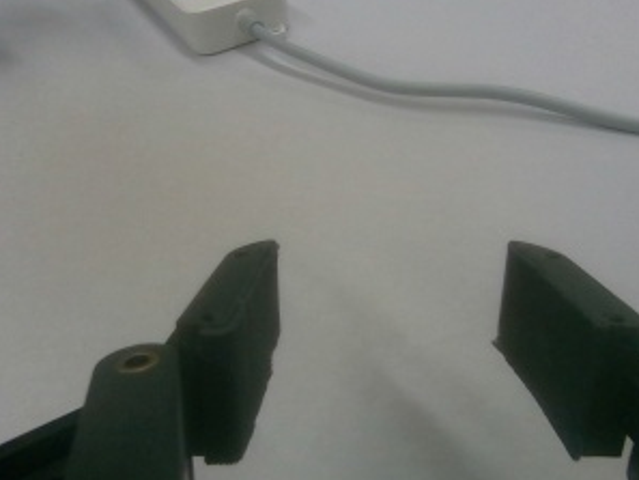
Q1. Which is the more distant of pixel x=371, y=287 and pixel x=181, y=24?
A1. Pixel x=181, y=24

Q2. Which would the camera see as farther away: pixel x=112, y=345 or pixel x=46, y=145?
A2. Pixel x=46, y=145

Q3. Identify the one closer to the camera: pixel x=366, y=235 or pixel x=534, y=100.
A3. Pixel x=366, y=235

Q4. Estimate, in the real 3D scene, the distance from pixel x=534, y=100 to pixel x=181, y=24. (Unit: inches) A rough figure will do.
A4. About 9 inches

Q5. So how far is pixel x=366, y=235 from pixel x=112, y=345? (Unit: inches) A rough figure will do.
A5. About 4 inches

Q6. So how far away from us is pixel x=541, y=160 in this picture? (Unit: inches) A rough figure will do.
A6. About 9 inches

